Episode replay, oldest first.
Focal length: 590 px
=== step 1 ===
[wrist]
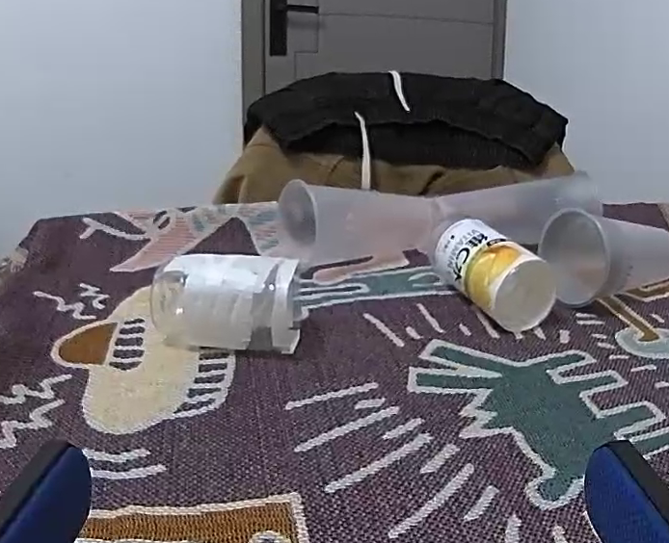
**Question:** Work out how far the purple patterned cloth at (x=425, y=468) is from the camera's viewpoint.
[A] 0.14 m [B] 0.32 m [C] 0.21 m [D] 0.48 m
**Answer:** [B] 0.32 m

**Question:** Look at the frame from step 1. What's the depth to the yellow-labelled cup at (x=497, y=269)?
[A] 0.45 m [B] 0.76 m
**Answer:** [A] 0.45 m

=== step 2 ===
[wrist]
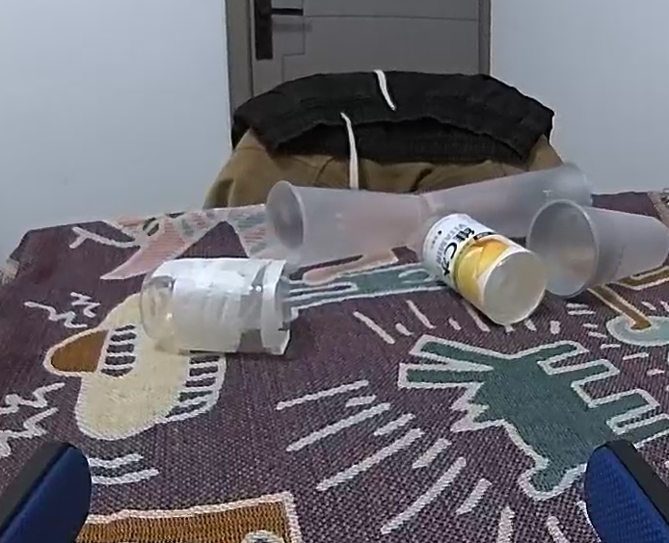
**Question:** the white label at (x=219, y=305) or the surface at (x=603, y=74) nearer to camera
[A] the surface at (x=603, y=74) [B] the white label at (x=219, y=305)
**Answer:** [B] the white label at (x=219, y=305)

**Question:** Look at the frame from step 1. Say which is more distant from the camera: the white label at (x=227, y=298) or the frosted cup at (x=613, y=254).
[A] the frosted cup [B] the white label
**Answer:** [A] the frosted cup

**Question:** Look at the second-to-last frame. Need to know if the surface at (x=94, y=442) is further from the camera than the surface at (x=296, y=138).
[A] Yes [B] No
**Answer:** [B] No

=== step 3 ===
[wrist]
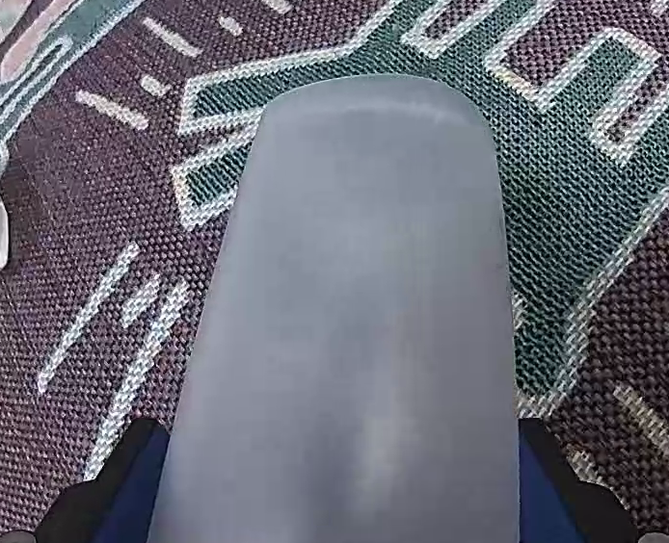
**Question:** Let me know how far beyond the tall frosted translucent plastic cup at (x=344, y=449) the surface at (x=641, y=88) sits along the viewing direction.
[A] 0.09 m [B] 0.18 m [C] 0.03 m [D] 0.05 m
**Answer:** [A] 0.09 m

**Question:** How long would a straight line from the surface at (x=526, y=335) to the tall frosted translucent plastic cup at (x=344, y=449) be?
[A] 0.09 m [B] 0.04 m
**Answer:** [A] 0.09 m

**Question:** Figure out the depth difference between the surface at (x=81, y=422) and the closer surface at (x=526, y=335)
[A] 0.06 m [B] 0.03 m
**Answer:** [B] 0.03 m

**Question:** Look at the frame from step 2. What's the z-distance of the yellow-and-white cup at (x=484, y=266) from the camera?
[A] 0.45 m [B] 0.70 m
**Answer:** [A] 0.45 m

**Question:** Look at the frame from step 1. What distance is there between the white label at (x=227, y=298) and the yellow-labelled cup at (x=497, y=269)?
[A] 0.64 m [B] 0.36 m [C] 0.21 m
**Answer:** [C] 0.21 m

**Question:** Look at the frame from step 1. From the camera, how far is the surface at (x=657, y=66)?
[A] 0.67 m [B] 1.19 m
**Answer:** [B] 1.19 m

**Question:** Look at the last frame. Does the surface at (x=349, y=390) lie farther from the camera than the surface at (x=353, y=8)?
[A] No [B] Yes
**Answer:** [A] No

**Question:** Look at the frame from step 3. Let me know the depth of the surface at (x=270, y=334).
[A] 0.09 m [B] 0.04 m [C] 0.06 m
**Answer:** [A] 0.09 m

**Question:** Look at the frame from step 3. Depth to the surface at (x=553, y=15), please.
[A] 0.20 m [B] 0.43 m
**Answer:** [A] 0.20 m

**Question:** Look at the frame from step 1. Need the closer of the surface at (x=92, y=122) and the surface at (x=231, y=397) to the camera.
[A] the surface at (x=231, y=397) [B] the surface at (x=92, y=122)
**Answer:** [A] the surface at (x=231, y=397)

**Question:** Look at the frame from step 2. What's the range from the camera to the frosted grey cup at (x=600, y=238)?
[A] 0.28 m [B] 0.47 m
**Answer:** [B] 0.47 m

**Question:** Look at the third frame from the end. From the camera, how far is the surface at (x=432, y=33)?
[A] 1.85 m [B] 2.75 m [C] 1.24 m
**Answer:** [A] 1.85 m

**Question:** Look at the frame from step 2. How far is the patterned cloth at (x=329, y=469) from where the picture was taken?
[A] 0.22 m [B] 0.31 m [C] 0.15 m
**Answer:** [B] 0.31 m

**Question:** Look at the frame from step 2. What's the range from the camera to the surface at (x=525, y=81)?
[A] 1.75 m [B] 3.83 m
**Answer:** [A] 1.75 m

